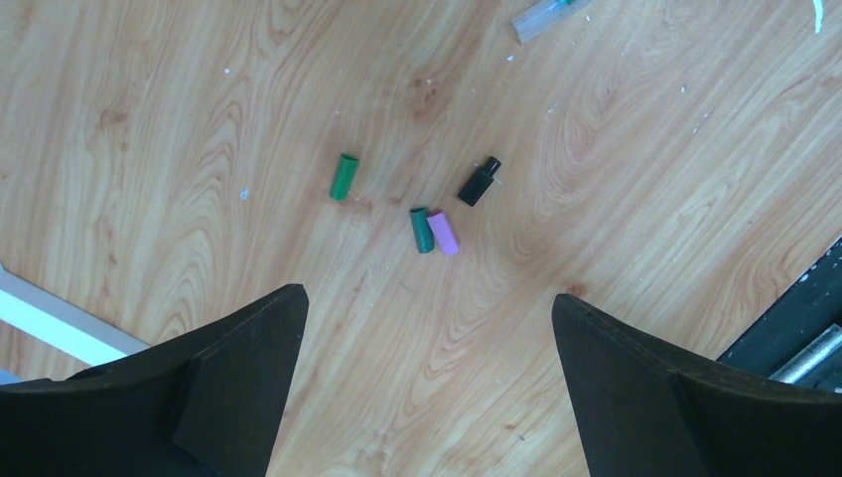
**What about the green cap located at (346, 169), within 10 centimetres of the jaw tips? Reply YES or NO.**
NO

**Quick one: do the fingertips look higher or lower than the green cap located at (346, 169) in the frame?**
lower

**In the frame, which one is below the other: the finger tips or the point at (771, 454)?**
the point at (771, 454)

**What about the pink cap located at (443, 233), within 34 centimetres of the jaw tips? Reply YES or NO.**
YES

